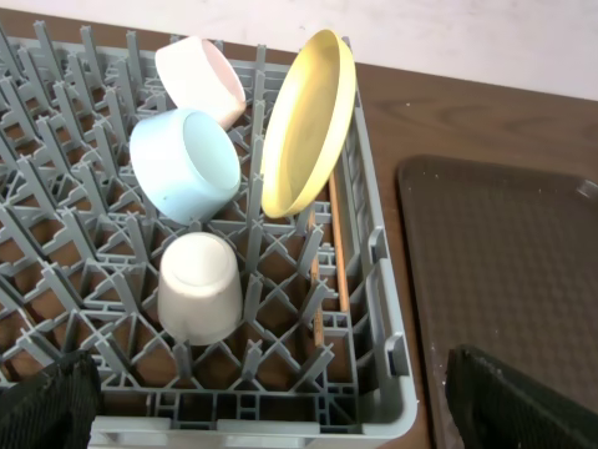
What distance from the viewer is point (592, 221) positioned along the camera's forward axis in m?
0.554

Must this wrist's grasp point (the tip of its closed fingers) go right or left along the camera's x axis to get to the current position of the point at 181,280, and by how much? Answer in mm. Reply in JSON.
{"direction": "left", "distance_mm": 79}

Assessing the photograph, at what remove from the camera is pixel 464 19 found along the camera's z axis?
2.036ft

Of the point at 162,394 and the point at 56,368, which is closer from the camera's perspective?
the point at 56,368

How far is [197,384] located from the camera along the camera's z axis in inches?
13.66

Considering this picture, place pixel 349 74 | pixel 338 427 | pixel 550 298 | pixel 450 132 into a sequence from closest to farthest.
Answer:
pixel 338 427
pixel 349 74
pixel 550 298
pixel 450 132

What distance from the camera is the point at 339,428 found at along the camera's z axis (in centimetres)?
28.7

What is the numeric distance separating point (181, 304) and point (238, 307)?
0.065 m

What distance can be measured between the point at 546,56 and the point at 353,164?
0.445 metres

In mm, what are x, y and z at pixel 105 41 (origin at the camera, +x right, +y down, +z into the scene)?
(-303, -285, 607)

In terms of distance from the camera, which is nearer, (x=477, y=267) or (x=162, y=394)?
(x=162, y=394)

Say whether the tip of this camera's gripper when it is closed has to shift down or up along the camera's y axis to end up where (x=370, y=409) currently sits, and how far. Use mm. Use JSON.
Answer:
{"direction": "down", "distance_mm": 117}

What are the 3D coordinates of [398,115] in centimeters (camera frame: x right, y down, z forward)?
(14.7, -16.3, 61.8)

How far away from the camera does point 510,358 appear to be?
42.6cm

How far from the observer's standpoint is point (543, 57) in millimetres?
667

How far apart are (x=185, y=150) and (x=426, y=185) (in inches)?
12.90

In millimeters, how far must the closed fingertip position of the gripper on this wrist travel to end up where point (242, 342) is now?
303

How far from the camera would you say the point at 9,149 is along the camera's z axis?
16.31 inches

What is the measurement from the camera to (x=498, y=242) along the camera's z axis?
509 mm

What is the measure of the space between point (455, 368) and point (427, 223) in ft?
1.408

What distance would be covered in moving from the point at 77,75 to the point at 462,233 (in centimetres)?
50.7

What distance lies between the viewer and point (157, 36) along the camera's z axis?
0.633 meters

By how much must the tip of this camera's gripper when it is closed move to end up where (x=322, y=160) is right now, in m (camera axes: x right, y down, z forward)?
(0.026, -0.085, 0.233)

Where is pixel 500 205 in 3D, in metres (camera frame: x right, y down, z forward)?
(0.260, -0.025, 0.545)

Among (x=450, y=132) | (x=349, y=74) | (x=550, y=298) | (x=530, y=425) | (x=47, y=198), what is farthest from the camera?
(x=450, y=132)

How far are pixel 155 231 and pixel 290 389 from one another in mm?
214
